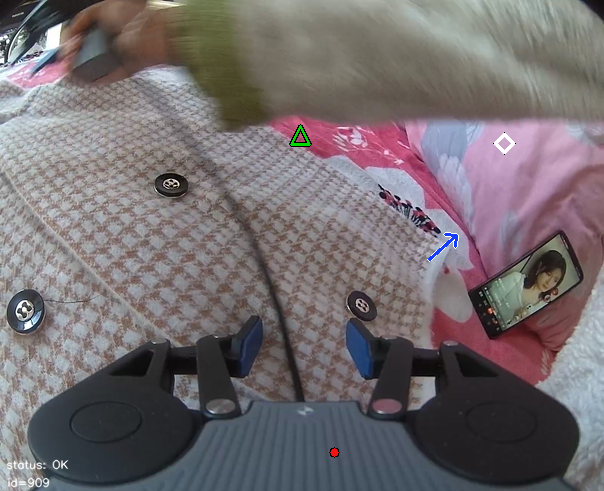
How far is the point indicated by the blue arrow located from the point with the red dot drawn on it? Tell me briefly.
It's about 39.7 cm.
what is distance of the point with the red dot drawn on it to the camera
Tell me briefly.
Depth: 4.7 cm.
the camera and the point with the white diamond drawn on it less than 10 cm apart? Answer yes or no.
no
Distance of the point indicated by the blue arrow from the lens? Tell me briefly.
That's 37.0 cm.
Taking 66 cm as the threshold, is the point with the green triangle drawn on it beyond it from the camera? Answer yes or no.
no
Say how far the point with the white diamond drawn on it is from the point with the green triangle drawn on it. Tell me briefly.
28.9 cm or so.
